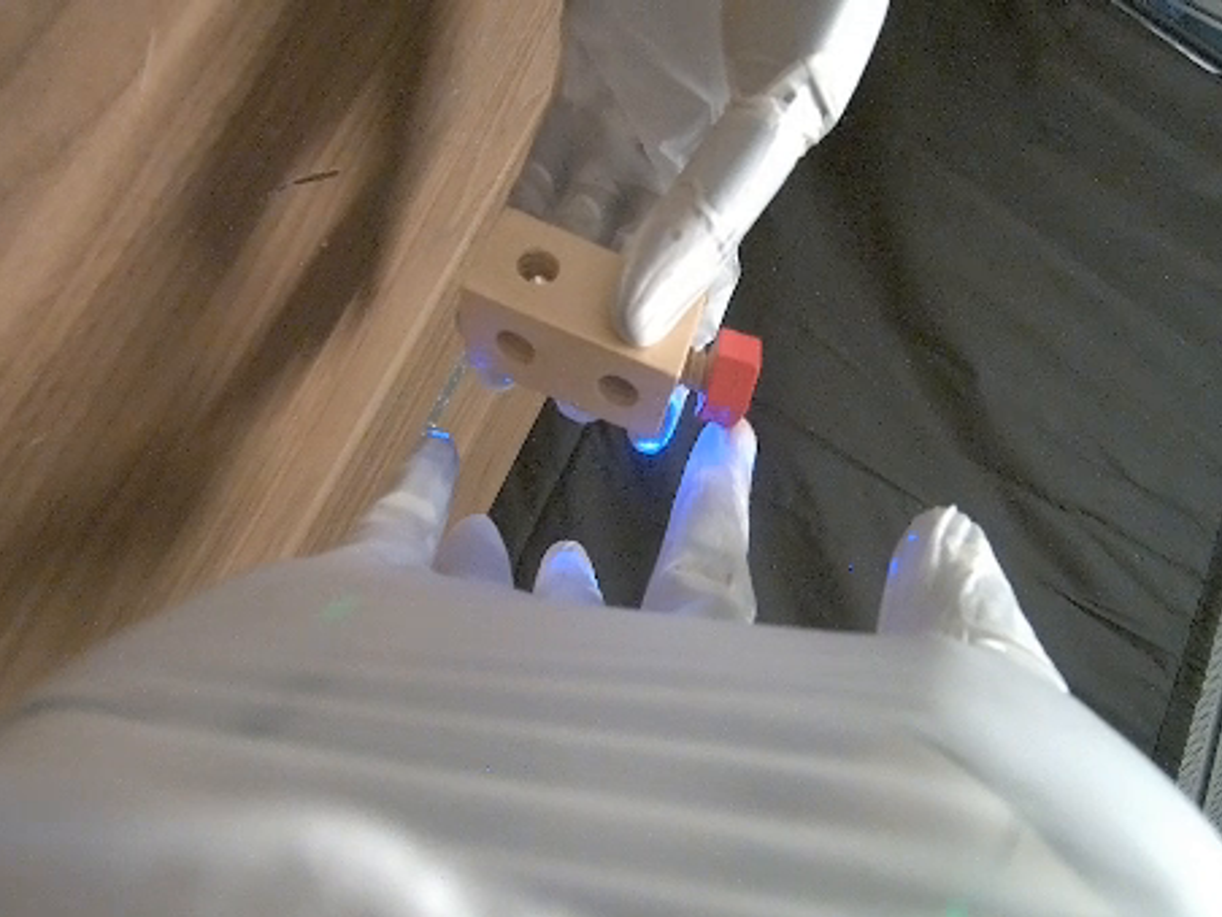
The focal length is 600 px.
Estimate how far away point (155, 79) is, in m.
0.147
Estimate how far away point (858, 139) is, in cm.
75.0
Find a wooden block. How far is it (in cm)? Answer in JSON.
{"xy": [571, 298], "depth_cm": 16.1}
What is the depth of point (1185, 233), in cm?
77.9
